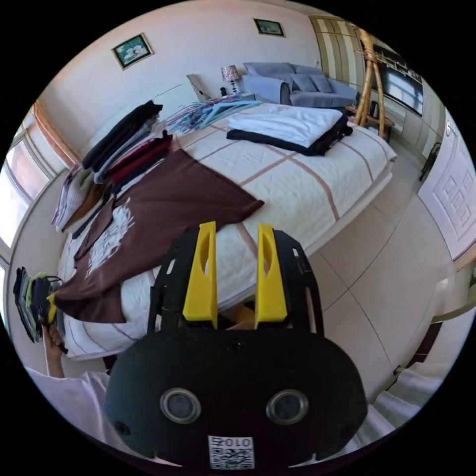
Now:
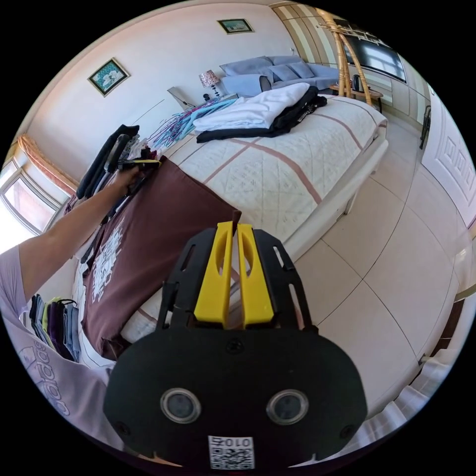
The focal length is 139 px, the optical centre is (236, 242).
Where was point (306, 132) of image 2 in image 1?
[336, 159]
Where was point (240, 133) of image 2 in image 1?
[276, 143]
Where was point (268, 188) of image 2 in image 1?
[305, 201]
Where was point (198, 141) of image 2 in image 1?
[227, 137]
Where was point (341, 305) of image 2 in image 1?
[327, 309]
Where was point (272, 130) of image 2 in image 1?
[310, 150]
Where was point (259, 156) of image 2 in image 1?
[298, 172]
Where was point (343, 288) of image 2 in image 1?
[330, 294]
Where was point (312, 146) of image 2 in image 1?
[340, 173]
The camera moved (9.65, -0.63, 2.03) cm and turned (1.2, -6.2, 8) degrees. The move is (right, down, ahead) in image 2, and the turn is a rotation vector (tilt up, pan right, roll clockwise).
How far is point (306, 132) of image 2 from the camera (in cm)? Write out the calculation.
Same point in image 1: (336, 159)
Lens distortion: too large to triangulate
Depth by eye: about 21.2 cm
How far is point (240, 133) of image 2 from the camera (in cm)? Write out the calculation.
Same point in image 1: (276, 143)
Lens distortion: too large to triangulate
Depth by eye: about 27.9 cm
